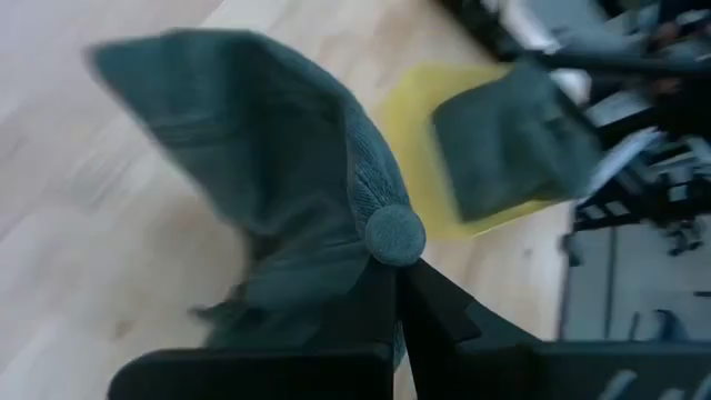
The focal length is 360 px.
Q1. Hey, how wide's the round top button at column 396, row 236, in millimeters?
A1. about 16 millimeters

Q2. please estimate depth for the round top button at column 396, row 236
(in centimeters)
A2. about 9.7 centimeters

